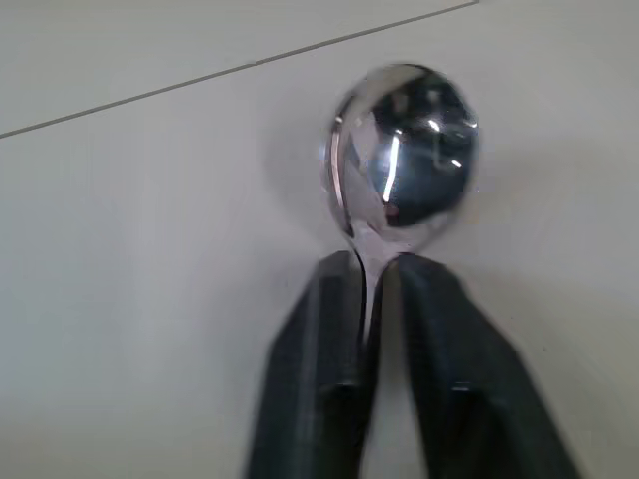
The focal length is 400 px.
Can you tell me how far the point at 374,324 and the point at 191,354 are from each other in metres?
0.044

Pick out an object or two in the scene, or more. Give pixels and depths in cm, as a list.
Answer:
- metal spoon [399,165]: 10.0 cm

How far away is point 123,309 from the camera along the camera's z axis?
0.101 meters

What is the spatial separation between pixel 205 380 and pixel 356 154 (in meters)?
0.065

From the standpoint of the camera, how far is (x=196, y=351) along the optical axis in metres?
0.094

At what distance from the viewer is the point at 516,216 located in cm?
10.3

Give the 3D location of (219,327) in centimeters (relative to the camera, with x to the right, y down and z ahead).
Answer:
(-2.3, 2.2, 9.7)

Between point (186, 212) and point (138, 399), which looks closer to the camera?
point (138, 399)

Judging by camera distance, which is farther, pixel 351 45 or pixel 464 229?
pixel 351 45

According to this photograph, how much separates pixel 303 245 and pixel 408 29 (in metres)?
0.098

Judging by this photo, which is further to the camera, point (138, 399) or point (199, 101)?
point (199, 101)

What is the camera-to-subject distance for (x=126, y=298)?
10.2cm

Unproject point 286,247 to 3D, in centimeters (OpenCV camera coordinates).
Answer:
(-0.8, 0.2, 10.6)

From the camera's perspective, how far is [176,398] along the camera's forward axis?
0.088m

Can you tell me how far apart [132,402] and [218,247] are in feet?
0.139

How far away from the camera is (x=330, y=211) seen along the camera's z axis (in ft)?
0.343

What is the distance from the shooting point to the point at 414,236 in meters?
0.101

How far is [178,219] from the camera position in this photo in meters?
0.113
